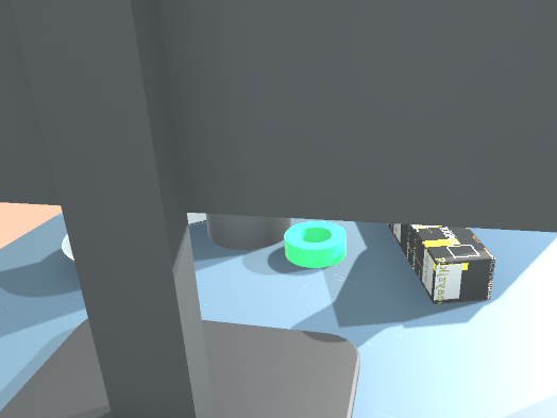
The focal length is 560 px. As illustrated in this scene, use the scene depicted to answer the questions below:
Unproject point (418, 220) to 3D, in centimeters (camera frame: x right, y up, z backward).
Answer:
(6.5, -0.5, -26.0)

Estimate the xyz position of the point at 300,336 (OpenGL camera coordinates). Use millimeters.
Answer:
(16, -93, -404)

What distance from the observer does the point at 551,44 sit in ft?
0.712

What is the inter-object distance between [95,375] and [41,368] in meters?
0.042

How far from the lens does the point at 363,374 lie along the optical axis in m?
0.379

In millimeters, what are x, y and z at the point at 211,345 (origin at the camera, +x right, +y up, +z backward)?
(-49, -98, -400)

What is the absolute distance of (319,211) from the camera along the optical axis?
0.270 meters

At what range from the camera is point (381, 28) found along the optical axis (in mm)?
229

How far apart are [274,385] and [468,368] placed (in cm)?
13.3

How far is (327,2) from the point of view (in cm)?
22.9

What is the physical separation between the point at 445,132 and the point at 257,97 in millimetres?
83

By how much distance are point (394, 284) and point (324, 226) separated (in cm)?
9.8

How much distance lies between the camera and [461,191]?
249 mm

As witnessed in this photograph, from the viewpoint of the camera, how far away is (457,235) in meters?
0.471

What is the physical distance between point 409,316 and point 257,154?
0.233m

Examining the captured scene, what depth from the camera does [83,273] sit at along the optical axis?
0.941ft

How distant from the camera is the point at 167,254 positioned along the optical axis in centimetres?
26.9
